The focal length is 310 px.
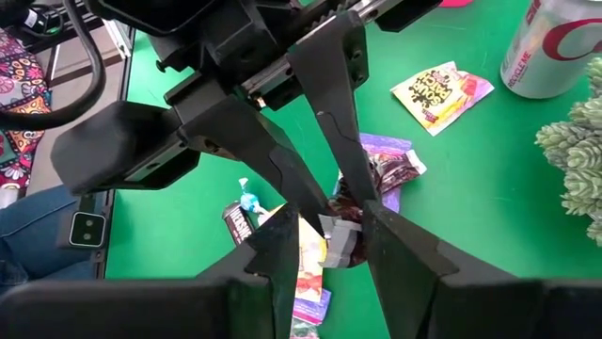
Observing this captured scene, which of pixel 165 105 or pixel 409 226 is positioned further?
pixel 165 105

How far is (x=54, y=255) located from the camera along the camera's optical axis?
2.028 ft

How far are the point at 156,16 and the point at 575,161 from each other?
0.824ft

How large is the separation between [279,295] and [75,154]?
0.111 meters

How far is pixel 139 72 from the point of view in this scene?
1.712 feet

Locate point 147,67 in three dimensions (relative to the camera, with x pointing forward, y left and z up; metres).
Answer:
(0.520, 0.260, 0.171)

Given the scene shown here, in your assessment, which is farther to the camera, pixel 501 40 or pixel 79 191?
pixel 501 40

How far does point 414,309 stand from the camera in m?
0.069

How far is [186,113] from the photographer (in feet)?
0.393

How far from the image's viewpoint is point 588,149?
0.194 metres

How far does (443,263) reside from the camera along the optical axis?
0.064 metres

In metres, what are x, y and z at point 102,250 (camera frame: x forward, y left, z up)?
(0.424, 0.274, -0.114)

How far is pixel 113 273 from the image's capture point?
410 mm

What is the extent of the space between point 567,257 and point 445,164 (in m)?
0.126

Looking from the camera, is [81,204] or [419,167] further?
[81,204]

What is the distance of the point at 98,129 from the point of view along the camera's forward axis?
12.4cm

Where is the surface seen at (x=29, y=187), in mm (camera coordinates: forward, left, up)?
(1781, 1582, -117)

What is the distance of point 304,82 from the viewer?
115 mm

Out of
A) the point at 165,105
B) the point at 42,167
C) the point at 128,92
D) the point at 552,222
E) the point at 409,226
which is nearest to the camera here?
the point at 409,226

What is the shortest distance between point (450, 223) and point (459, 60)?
0.186 metres

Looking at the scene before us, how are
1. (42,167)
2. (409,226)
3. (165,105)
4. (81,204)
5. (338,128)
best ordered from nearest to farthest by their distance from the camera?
(409,226)
(338,128)
(81,204)
(165,105)
(42,167)

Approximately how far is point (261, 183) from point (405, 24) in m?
0.262

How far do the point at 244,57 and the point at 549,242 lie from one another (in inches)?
11.96
